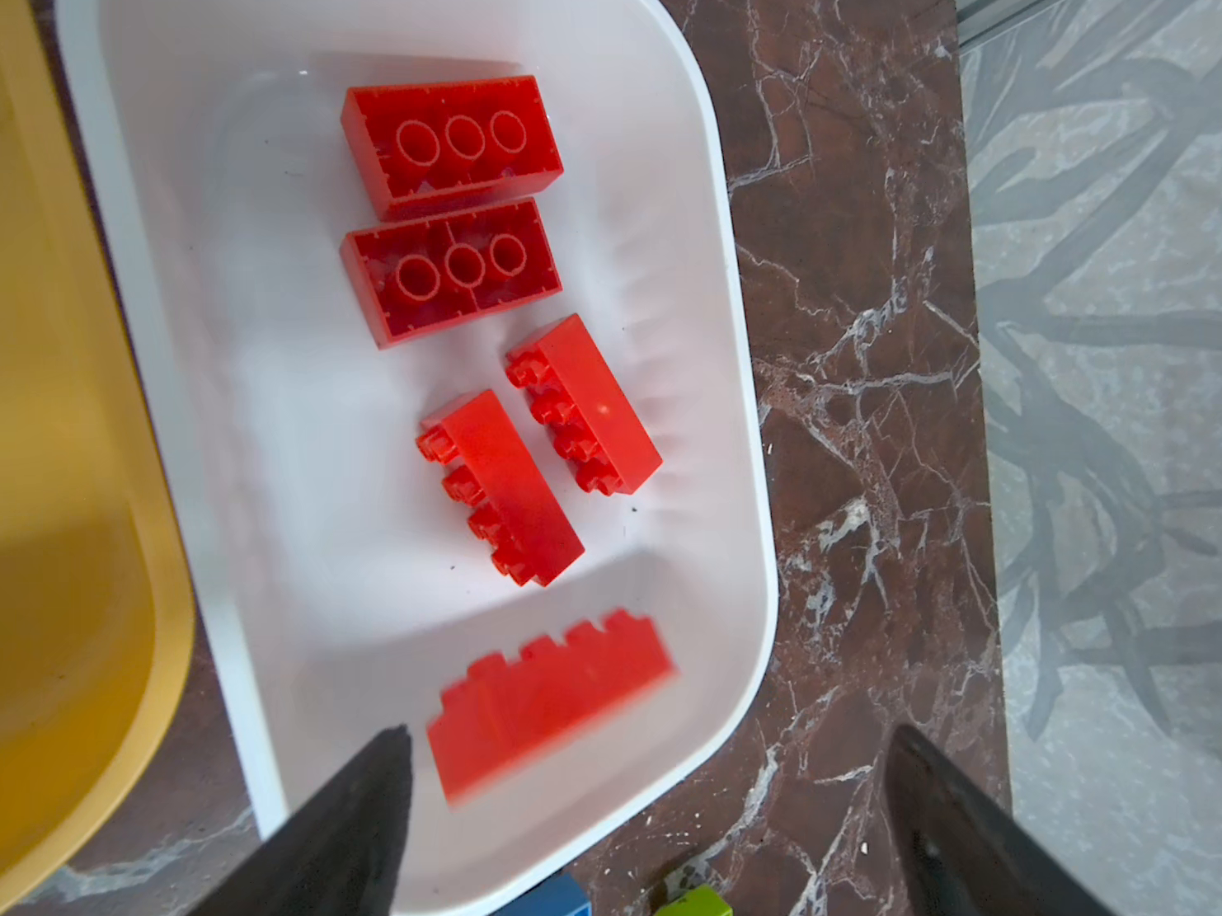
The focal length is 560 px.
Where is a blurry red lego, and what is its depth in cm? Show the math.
Pixel: (552, 702)
Edges: (433, 750), (656, 630)
Size in the image = √((656 − 433)² + (750 − 630)²) = 253 px
Physical size ≈ 8.4 cm
Distance from the camera = focal length × physical size ÷ size in the image = 560 × 8.4 ÷ 253 = 18.6 cm
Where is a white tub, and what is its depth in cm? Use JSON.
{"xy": [714, 232], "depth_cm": 19.5}
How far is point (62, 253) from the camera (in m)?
0.100
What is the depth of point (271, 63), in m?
0.165
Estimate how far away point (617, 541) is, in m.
0.243
